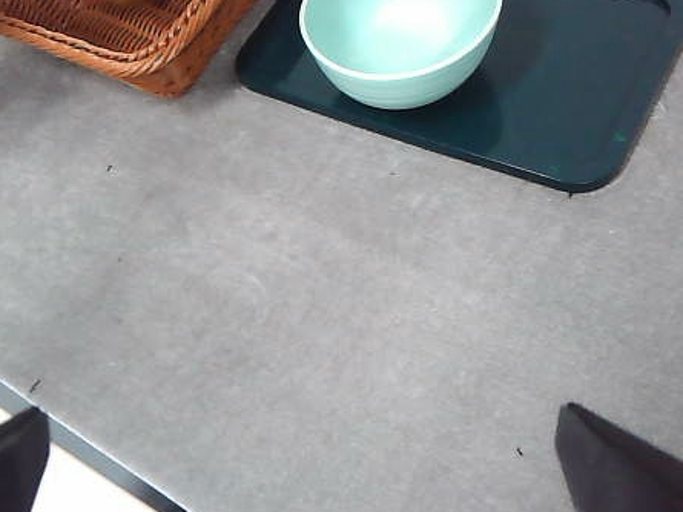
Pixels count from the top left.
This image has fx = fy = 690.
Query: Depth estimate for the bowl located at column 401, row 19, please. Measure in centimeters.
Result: 47.2
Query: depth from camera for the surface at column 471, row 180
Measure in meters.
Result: 0.420
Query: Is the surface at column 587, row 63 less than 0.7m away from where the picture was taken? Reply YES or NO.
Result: YES.
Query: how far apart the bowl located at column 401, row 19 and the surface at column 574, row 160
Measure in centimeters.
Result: 15.4
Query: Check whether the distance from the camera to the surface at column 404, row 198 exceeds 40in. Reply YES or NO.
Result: NO.
